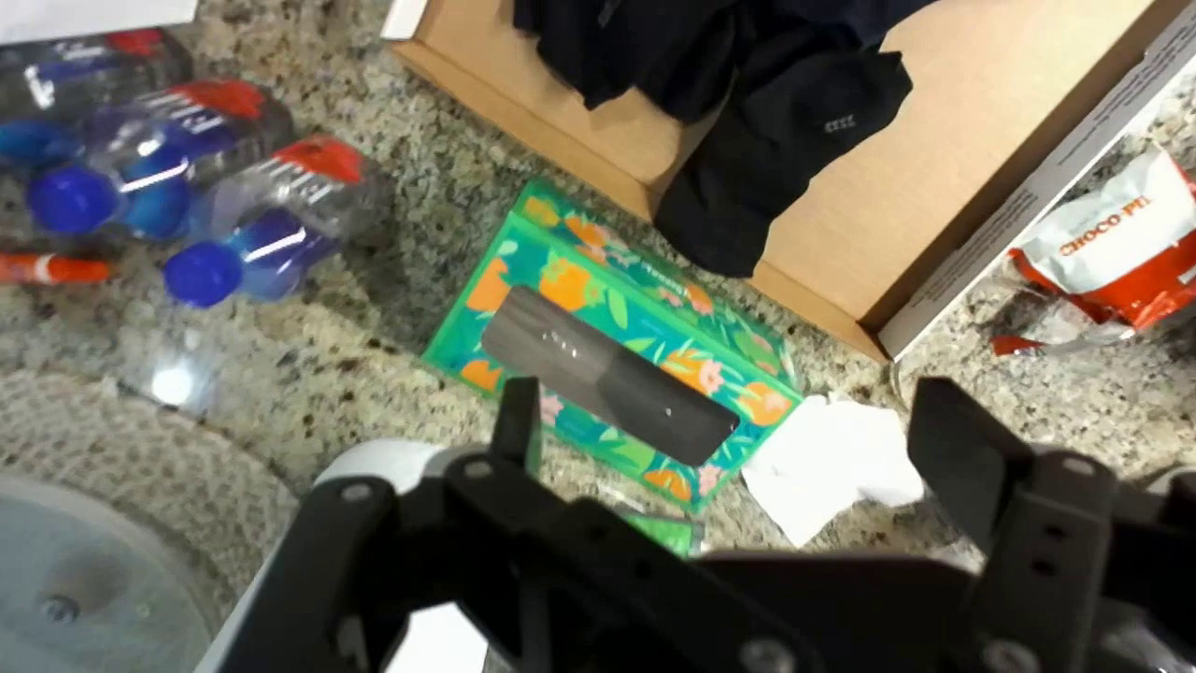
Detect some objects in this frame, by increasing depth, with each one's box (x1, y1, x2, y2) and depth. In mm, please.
1. plastic water bottle: [27, 79, 293, 240], 355 mm
2. plastic water bottle: [0, 29, 192, 173], 356 mm
3. plastic water bottle: [164, 136, 380, 308], 375 mm
4. orange marker: [0, 253, 110, 285], 396 mm
5. green floral tissue box: [424, 181, 802, 513], 434 mm
6. cardboard box: [385, 0, 1193, 359], 440 mm
7. black sock: [654, 50, 912, 278], 442 mm
8. red snack wrapper: [992, 146, 1196, 355], 446 mm
9. round woven placemat: [0, 371, 297, 619], 485 mm
10. white tissue: [743, 395, 924, 546], 572 mm

